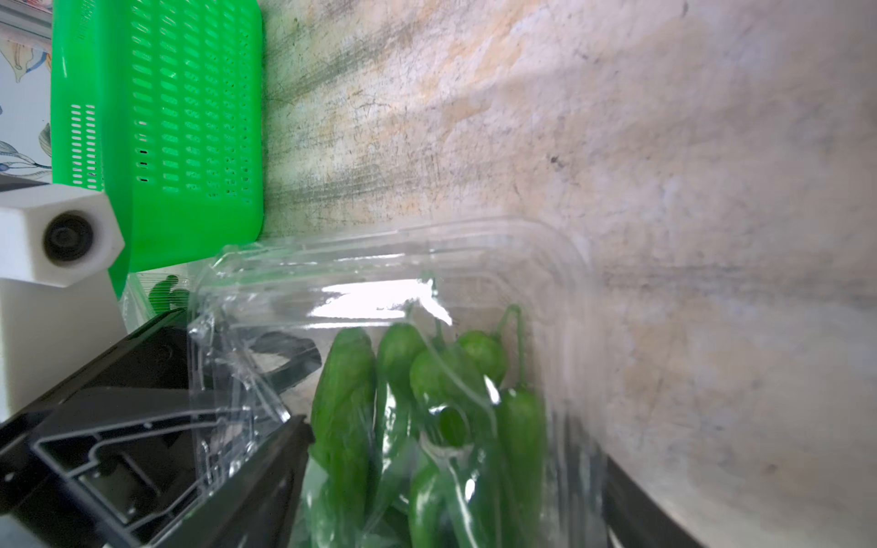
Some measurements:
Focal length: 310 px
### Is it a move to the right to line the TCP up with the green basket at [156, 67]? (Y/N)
N.

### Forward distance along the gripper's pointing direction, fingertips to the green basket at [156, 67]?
The green basket at [156, 67] is 14.5 centimetres ahead.

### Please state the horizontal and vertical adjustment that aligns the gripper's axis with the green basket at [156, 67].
Go 16.2 centimetres to the left and 10.3 centimetres up.

